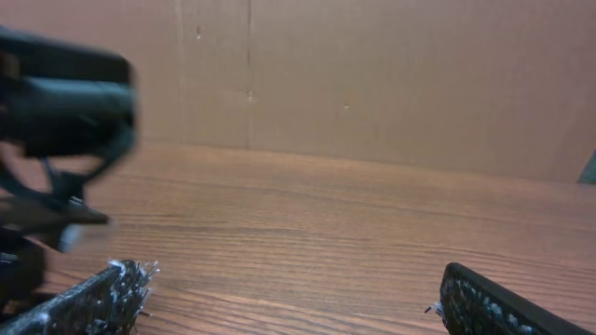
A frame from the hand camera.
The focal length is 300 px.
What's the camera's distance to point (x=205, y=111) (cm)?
62.9 cm.
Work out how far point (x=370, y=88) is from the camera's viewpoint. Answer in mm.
569 mm.
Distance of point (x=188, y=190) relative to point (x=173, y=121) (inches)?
9.0 in.
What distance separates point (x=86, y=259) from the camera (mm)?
339 mm.
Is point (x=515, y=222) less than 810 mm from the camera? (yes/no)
Yes.
